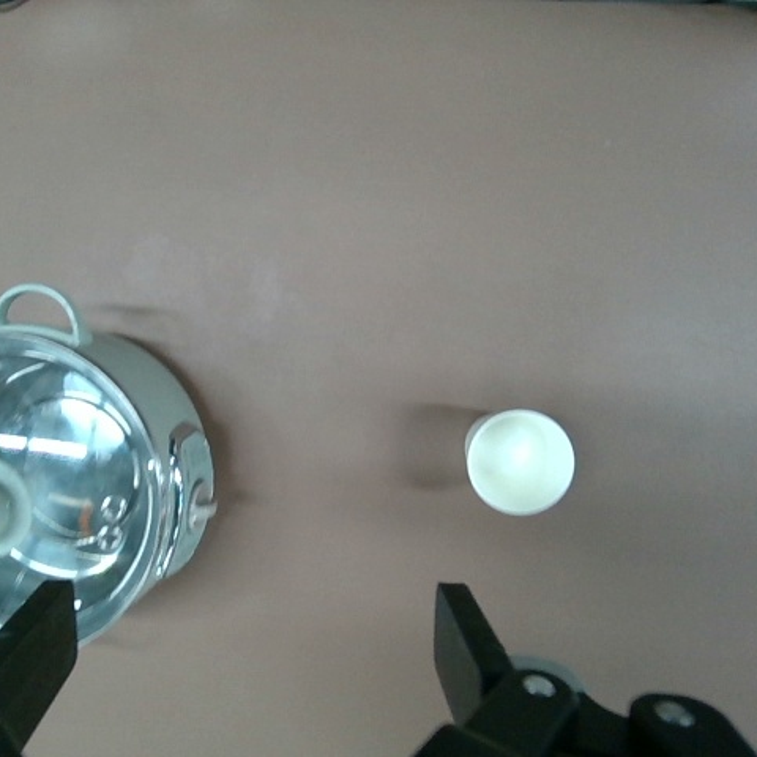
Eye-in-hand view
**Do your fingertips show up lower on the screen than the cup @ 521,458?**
Yes.

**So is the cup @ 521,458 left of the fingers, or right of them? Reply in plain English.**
To reach the cup @ 521,458, the hand has to go right.

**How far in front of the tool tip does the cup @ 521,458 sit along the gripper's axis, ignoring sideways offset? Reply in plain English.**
Along the gripper's pointing direction, the cup @ 521,458 lies ahead of the fingertips by 11.9 in.

